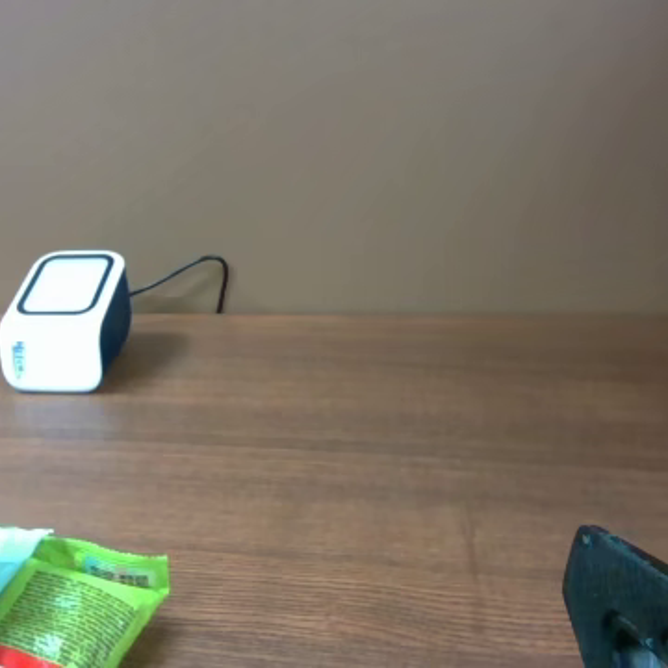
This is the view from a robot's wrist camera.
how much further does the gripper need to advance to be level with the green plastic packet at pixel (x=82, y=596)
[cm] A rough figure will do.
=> Roughly 12 cm ahead of the tips.
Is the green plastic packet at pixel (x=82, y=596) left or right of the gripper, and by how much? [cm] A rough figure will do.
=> 9 cm left, roughly.
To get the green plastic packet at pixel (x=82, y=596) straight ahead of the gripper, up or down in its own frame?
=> You'd move down.
